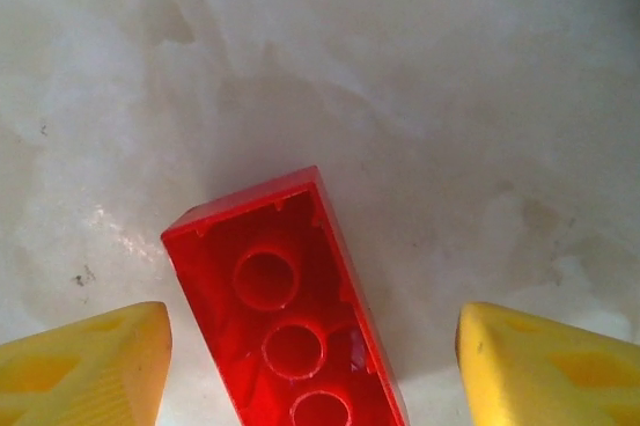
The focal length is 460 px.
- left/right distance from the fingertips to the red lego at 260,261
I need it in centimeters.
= left: 1.1
